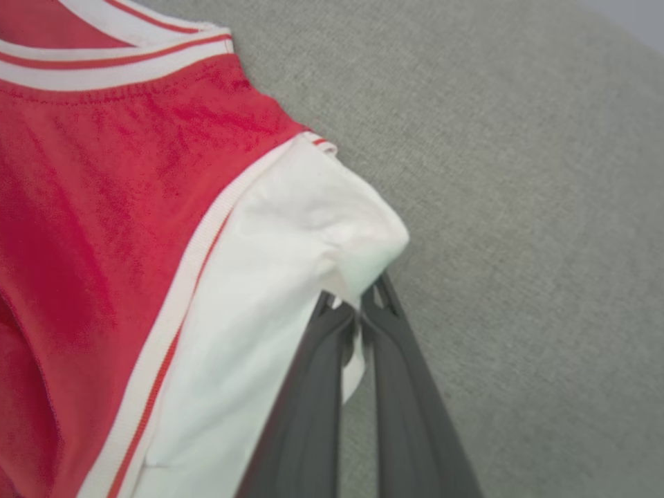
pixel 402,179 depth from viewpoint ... 15.7cm
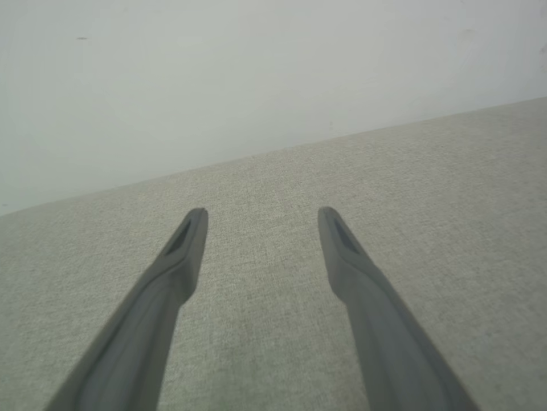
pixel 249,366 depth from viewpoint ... 13.4cm
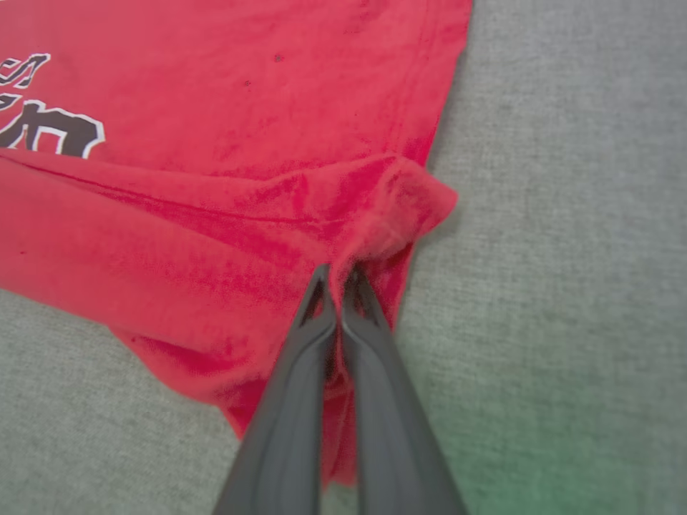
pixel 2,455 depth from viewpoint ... 11.4cm
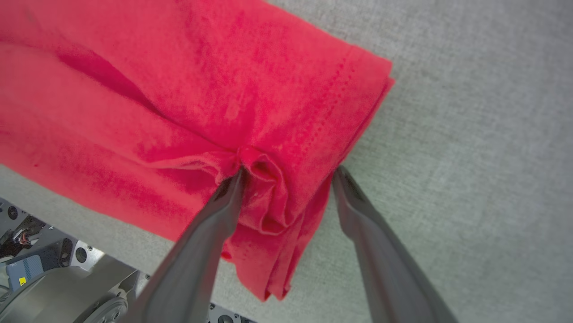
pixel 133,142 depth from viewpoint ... 10.6cm
